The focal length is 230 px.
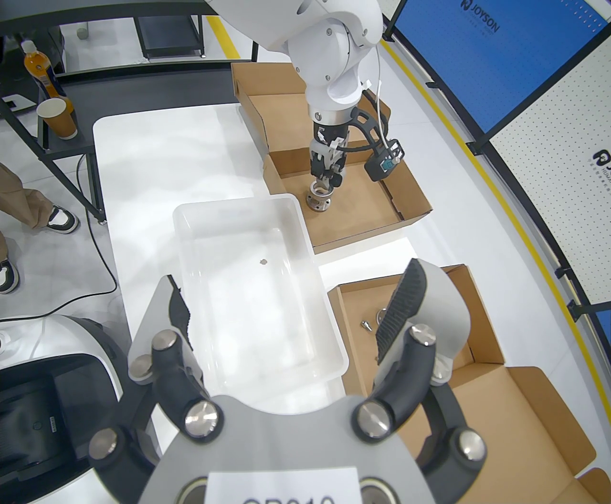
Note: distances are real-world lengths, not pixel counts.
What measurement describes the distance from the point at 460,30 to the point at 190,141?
2244 millimetres

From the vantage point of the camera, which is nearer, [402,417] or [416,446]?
[402,417]

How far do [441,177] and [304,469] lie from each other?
1924mm

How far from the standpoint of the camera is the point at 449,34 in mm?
1582

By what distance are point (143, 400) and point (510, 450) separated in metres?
0.527

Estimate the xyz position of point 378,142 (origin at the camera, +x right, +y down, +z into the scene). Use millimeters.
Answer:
(128, -168, 354)

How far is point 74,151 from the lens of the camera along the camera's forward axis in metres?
0.647

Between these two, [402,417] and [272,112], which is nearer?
[402,417]

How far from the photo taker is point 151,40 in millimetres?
1245

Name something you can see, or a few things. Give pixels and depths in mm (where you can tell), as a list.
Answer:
- paper cup (57, 117): 570 mm
- clear plastic bin (234, 205)
- bottle (40, 67)

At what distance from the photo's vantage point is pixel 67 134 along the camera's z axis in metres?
0.632

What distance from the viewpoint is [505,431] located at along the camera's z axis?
341mm

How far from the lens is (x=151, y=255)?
15.35 inches

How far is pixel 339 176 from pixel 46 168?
137.9 centimetres

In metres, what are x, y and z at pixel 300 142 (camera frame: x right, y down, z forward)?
(0.007, -0.225, 0.481)

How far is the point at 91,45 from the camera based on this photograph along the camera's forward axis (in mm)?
1226

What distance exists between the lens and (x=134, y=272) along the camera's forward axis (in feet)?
1.232

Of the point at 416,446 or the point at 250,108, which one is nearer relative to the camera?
the point at 416,446
